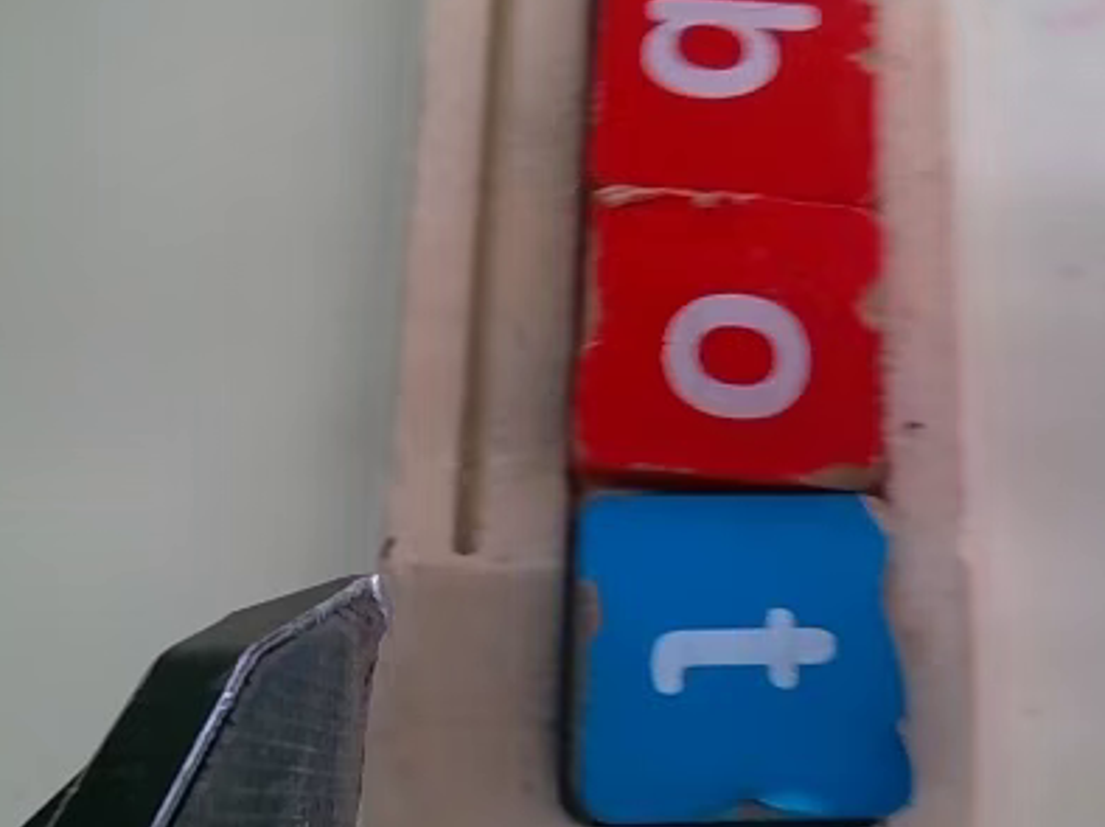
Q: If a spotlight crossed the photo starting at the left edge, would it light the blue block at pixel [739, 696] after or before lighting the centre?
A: After
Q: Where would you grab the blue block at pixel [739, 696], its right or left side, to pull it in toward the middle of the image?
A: Left
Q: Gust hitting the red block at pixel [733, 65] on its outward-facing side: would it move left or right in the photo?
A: Left
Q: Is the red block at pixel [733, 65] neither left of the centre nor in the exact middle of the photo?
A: Yes
